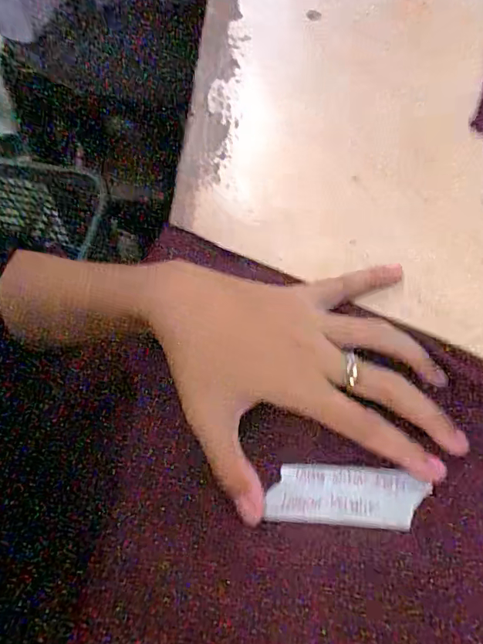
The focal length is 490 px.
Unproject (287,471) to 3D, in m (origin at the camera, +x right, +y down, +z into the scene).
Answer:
(0.023, 0.074, 0.249)

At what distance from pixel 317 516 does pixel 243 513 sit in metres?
0.04

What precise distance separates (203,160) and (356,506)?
234 millimetres

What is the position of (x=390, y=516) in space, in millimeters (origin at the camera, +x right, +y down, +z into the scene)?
(70, 91, 237)

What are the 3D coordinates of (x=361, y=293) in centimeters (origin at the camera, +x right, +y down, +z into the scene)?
(6.9, -1.6, 27.9)

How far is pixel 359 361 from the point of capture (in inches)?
9.64

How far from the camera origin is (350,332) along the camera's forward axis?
252mm

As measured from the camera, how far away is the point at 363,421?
0.797 feet

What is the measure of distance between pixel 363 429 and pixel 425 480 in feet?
0.12

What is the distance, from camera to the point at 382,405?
0.801ft

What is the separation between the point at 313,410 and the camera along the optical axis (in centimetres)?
24.5

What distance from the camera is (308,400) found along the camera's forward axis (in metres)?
0.24

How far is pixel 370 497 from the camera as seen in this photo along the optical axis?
0.789 feet

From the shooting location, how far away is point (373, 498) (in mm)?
240

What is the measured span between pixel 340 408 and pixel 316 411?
0.01m

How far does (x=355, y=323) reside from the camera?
25.4 cm
